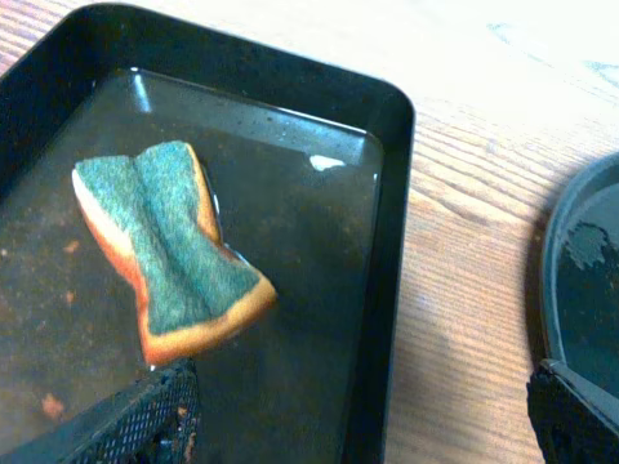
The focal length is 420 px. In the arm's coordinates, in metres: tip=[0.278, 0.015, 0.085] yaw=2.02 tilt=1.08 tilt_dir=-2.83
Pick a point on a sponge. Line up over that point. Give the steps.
Sponge: at (203, 291)
Going straight down, the gripper lands at: (304, 441)
Error right in the image ≈ -0.048 m
Error up in the image ≈ 0.048 m
Image right, in the arm's axes = (cos(yaw), sin(yaw)) = (cos(2.02), sin(2.02)) = (-0.434, 0.901)
Image up, in the arm's axes = (-sin(yaw), cos(yaw)) = (-0.901, -0.434)
Move = error right × image right + error up × image up = -0.048 × (-0.434, 0.901) + 0.048 × (-0.901, -0.434) = (-0.022, -0.064) m
New position = tip + move = (0.278, 0.015) + (-0.022, -0.064) = (0.256, -0.049) m
Length of the move = √((-0.022)² + (-0.064)²) = 0.068 m
Lined up before the move (within 0.02 m)? 0.068 ≥ 0.02, so no
